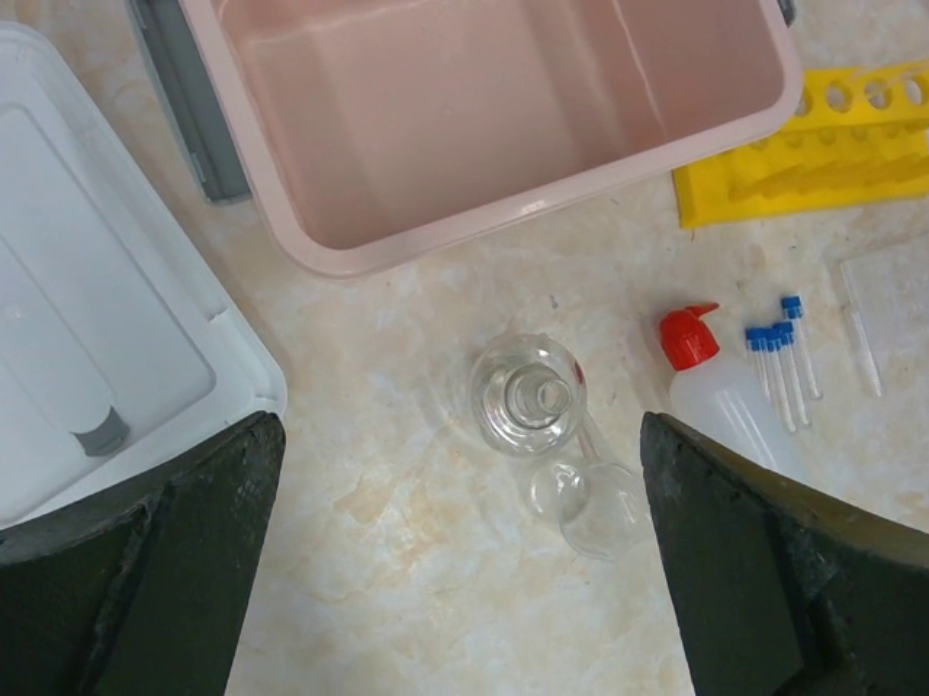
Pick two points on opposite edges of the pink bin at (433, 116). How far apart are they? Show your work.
True span: about 25.9 cm
Edges: (234, 138), (756, 138)
Span in the image = 756 - 234 = 522 px
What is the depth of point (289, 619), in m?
0.399
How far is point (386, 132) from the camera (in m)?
0.428
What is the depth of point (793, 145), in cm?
48.6
